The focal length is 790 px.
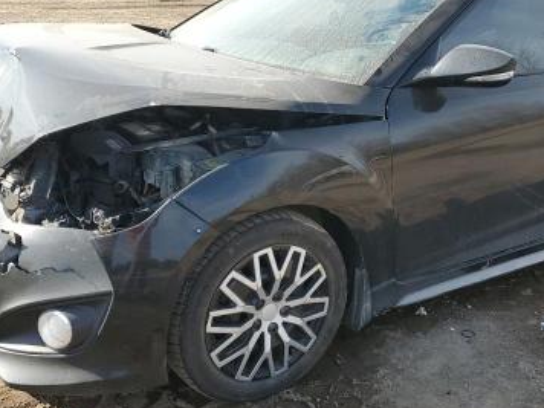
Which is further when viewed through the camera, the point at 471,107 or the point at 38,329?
the point at 471,107

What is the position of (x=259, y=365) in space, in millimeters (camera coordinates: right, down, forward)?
(-48, 628, 3086)

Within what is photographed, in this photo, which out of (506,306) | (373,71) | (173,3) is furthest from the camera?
(173,3)

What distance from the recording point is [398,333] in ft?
11.9

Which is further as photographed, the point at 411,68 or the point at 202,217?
the point at 411,68

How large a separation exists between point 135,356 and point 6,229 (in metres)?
0.62

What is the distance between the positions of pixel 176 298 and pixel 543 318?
199cm

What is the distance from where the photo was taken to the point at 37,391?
280 centimetres

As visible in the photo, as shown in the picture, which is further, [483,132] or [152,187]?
[483,132]

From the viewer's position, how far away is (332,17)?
3744mm

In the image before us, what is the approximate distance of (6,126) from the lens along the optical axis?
2918 mm

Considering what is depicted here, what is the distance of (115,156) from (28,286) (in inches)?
21.5

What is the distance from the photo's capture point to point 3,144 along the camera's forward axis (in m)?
2.88

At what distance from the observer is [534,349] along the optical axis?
356cm

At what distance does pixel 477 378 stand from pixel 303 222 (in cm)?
106

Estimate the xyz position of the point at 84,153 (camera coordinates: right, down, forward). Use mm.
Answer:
(-685, -187, 2960)

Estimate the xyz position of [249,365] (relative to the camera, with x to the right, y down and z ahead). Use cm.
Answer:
(-8, 63, 308)

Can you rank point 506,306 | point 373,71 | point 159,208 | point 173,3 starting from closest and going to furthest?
point 159,208 → point 373,71 → point 506,306 → point 173,3

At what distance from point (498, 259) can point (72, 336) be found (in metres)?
2.06

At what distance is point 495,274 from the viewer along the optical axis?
3719 millimetres

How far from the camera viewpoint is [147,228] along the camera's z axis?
270 centimetres

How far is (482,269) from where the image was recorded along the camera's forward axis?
12.1 feet

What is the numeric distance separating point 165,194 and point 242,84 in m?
0.58
